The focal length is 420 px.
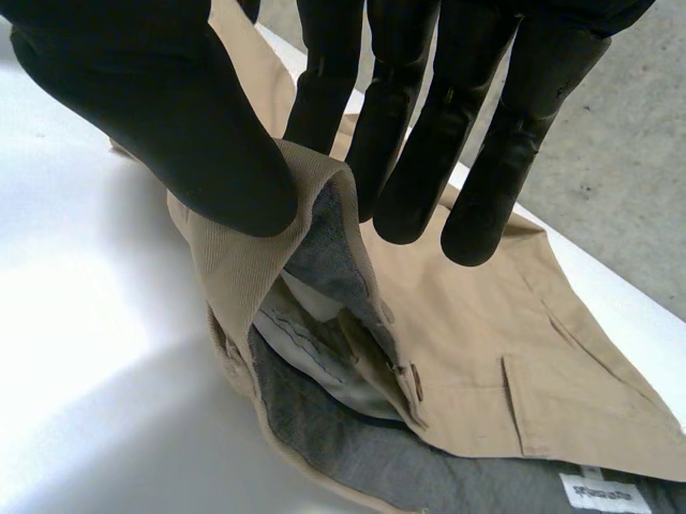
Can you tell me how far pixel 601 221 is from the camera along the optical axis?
63.4 cm

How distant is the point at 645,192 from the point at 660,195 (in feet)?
0.059

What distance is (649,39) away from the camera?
551 millimetres

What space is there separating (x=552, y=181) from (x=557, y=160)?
33 mm

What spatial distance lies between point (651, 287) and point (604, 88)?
0.299 metres

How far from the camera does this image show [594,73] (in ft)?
1.942

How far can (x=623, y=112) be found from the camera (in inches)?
23.07

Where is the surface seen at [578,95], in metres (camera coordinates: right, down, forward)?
(0.348, -0.230, 0.609)

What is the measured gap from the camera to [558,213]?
2.177 ft

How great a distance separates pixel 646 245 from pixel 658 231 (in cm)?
2.5

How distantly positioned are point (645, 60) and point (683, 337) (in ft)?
1.232

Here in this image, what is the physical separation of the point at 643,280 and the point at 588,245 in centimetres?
8.8

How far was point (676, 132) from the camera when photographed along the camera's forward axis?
1.839 ft

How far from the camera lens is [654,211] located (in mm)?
596

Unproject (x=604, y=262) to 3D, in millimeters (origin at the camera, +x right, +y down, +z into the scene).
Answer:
(407, 14, 645)

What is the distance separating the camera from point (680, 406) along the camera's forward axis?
43.3 centimetres

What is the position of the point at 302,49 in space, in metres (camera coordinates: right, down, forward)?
(-0.072, -0.404, 0.833)

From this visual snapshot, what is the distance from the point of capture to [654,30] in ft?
1.792
